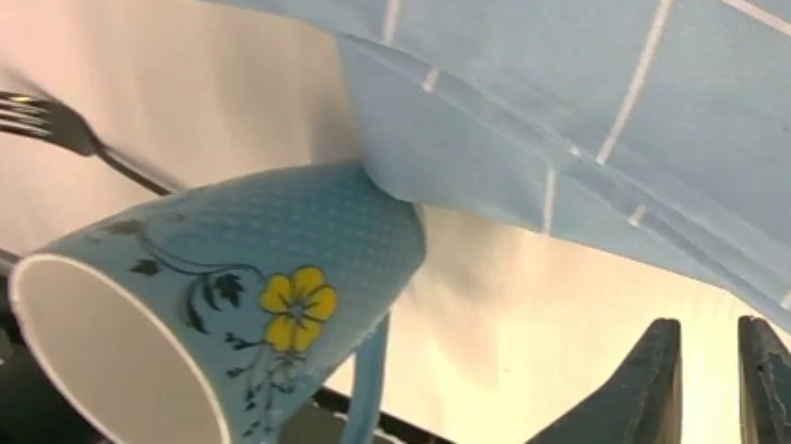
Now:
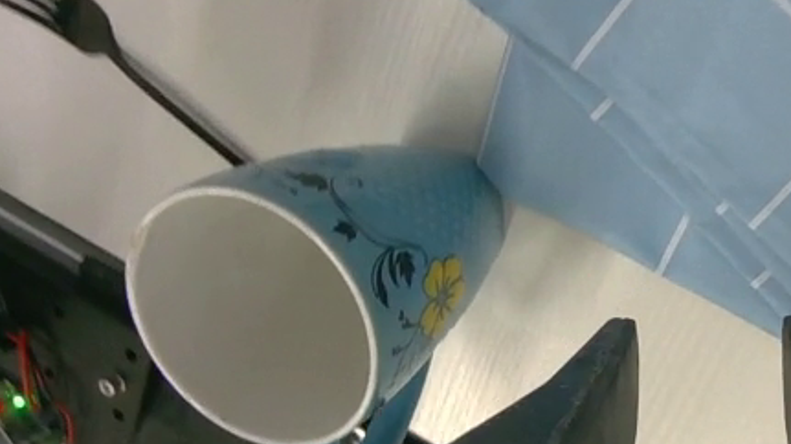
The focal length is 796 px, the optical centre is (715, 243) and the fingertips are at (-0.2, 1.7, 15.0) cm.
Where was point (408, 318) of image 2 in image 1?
[242, 338]
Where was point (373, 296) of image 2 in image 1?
[182, 325]
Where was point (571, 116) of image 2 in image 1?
[412, 95]
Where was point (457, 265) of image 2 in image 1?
[317, 274]
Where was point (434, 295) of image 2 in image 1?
[281, 309]
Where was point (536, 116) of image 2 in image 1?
[384, 105]
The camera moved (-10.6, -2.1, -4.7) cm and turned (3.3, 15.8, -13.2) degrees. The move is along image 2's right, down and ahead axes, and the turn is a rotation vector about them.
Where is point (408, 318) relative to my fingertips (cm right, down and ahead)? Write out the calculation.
In image 1: (242, 338)
Lens distortion: small
Without the rotation = (242, 338) rotated by (-3.3, -15.8, 13.2) degrees = (-146, 245)
Disparity in x = -146 - 408 = -554 px
Pixels from centre = -146 - 715 = -861 px
Depth = (focal length · move right - pixels from centre · move ahead) / disparity = (796 · (-10.6) - (-861) · (-4.7)) / (-554) = (-8437.6 - 4046.7) / (-554) = -12484.3 / (-554) = 22.5 cm
Right of the camera = (x - centre x) · depth / focal length = (408 - 715) · 22.5 / 796 = -8.7 cm
Down from the camera = (y - centre y) · depth / focal length = (318 - 243) · 22.5 / 796 = 2.1 cm
From the fingertips = (right, down, depth) - fingertips = (-8.7, 2.1, 22.5) - (-0.2, 1.7, 15.0) = (-8.5, 0.4, 7.5) cm
If I closed now, would that point be between the fingertips? no
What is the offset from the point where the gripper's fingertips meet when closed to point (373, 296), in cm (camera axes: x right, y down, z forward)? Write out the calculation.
In image 1: (182, 325)
Lens distortion: small
Without the rotation = (182, 325) rotated by (-3.3, -15.8, 13.2) degrees = (-235, 211)
Disparity in x = -235 - 373 = -608 px
Pixels from centre = -235 - 715 = -950 px
Depth = (focal length · move right - pixels from centre · move ahead) / disparity = (796 · (-10.6) - (-950) · (-4.7)) / (-608) = (-8437.6 - 4465) / (-608) = -12902.6 / (-608) = 21.2 cm
Right of the camera = (x - centre x) · depth / focal length = (373 - 715) · 21.2 / 796 = -9.1 cm
Down from the camera = (y - centre y) · depth / focal length = (296 - 243) · 21.2 / 796 = 1.4 cm
From the fingertips = (right, down, depth) - fingertips = (-9.1, 1.4, 21.2) - (-0.2, 1.7, 15.0) = (-8.9, -0.3, 6.2) cm
If I closed now, would that point be between the fingertips? no
